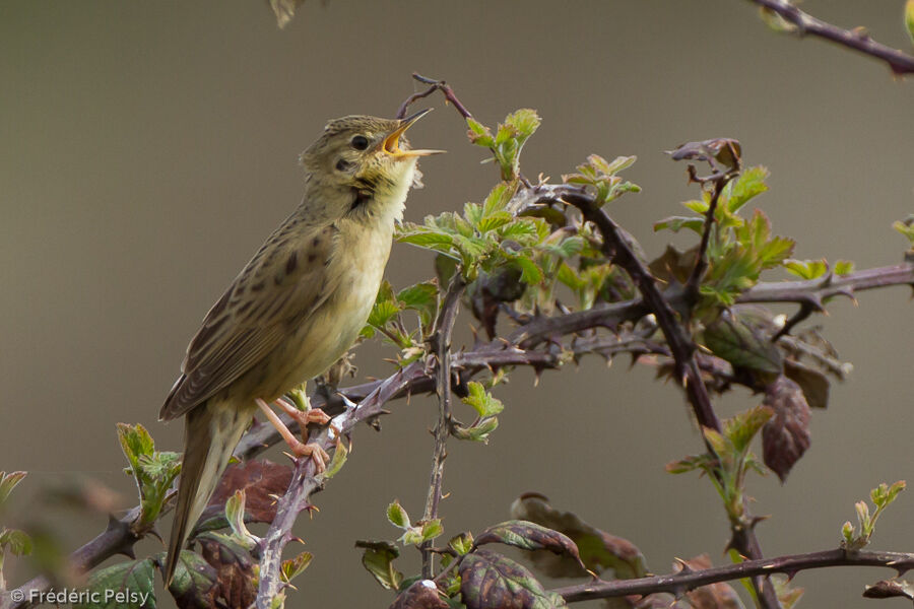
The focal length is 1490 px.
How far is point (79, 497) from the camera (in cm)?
18.4
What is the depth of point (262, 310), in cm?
40.9
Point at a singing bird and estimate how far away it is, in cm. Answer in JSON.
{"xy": [294, 305], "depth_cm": 41.0}
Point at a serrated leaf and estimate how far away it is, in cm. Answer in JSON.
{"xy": [583, 539], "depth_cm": 33.1}
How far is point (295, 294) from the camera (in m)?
0.41
